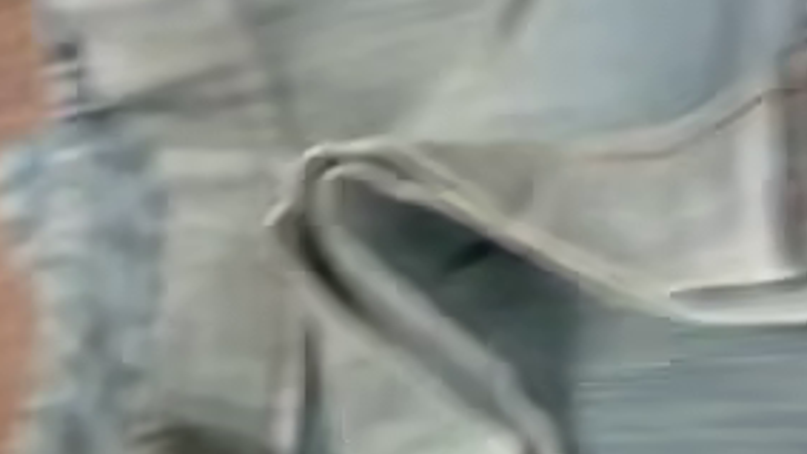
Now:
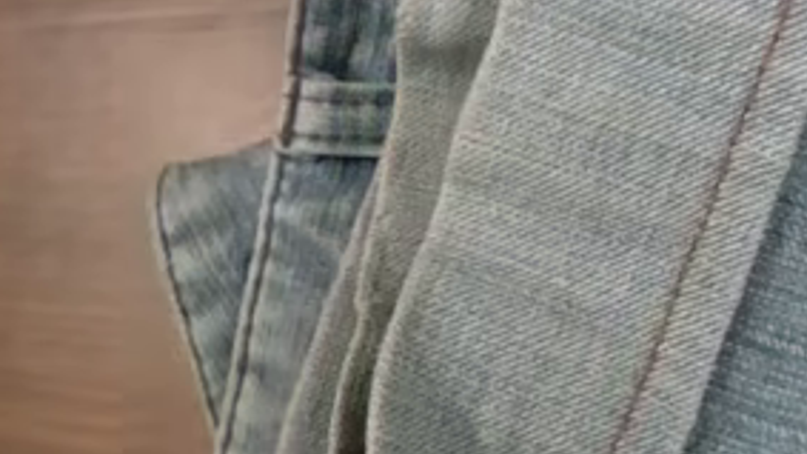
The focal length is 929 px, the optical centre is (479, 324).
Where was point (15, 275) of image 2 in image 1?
out of view
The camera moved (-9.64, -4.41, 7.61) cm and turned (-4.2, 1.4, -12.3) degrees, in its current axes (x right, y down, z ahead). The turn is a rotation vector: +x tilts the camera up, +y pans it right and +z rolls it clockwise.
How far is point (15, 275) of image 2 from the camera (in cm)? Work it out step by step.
Same point in image 1: out of view, so can't triangulate
Estimated depth ≈ 20.8 cm
